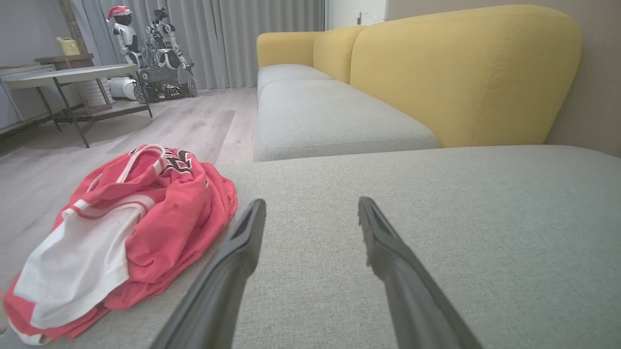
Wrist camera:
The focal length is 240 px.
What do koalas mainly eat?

Koalas mainly eat eucalyptus leaves.

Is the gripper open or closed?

The gripper is open.

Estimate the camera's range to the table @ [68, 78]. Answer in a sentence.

The distance from the camera to the table @ [68, 78] comes out to 1.372 m.

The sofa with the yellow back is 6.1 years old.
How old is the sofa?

The sofa is 6.1 years old.

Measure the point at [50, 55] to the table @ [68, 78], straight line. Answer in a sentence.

A string stretched from the point at [50, 55] to the table @ [68, 78] would measure 1.553 m.

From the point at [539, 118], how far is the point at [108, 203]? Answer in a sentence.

The distance separating the point at [539, 118] and the point at [108, 203] is roughly 0.985 m.

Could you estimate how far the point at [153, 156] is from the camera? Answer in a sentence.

Measured from the camera, the point at [153, 156] is 0.263 m away.

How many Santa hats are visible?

There is one Santa hat.

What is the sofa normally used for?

It is used for sitting or lounging on.

